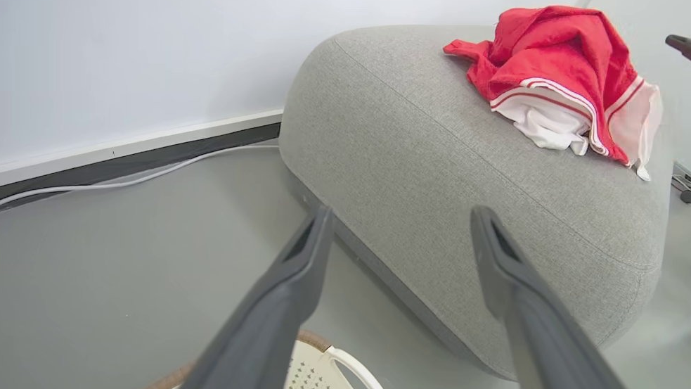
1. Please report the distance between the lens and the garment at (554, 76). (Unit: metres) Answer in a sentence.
The camera sees the garment at (554, 76) at a depth of 0.368 m.
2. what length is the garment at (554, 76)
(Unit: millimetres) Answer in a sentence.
From one end to the other, the garment at (554, 76) is roughly 261 mm.
